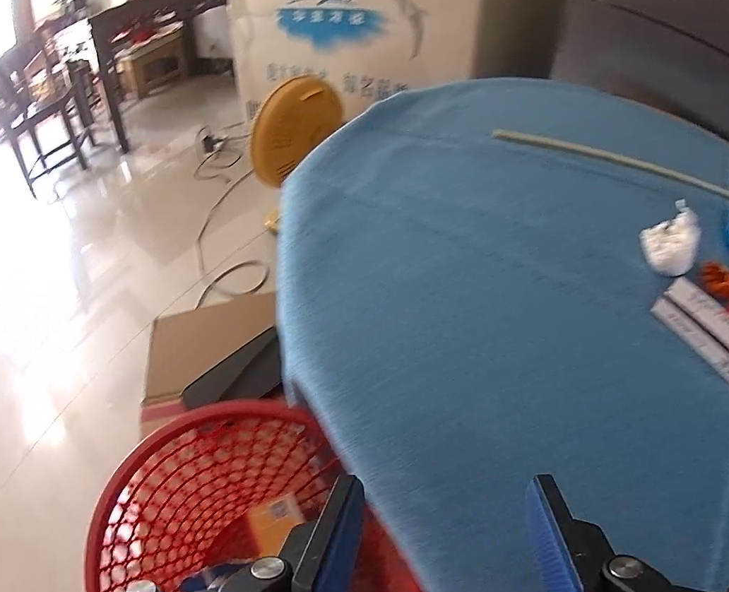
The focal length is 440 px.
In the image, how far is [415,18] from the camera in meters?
1.010

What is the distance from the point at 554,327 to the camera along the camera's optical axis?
10.38 inches

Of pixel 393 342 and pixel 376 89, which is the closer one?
pixel 393 342

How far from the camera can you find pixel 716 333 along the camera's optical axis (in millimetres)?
240

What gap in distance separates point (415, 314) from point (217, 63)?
3.206 m

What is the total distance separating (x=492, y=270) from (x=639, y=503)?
185 millimetres

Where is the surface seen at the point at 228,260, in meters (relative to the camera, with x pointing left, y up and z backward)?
(0.417, 0.119, -1.293)

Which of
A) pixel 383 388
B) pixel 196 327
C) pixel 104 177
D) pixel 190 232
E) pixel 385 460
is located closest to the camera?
pixel 385 460

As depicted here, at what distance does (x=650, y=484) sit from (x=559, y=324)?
119 millimetres

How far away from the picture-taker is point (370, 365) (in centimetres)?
25.1

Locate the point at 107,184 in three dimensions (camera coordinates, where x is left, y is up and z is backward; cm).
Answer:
(124.1, 58.0, -178.7)

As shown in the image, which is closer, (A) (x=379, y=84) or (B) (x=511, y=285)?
(B) (x=511, y=285)

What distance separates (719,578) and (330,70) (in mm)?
1505

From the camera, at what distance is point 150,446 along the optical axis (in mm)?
276

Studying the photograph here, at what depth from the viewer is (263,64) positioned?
146.6cm

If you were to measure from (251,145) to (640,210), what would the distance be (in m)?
0.991

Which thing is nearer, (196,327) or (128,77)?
(196,327)

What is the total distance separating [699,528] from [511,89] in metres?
0.625

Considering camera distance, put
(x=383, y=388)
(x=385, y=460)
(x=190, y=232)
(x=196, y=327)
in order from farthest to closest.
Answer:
1. (x=190, y=232)
2. (x=196, y=327)
3. (x=383, y=388)
4. (x=385, y=460)

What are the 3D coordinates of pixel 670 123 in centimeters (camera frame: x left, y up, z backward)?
(-50.6, 33.5, -58.4)

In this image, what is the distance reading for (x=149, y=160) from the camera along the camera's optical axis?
188.4 cm

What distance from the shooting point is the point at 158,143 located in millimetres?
2016

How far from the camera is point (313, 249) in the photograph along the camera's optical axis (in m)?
0.326
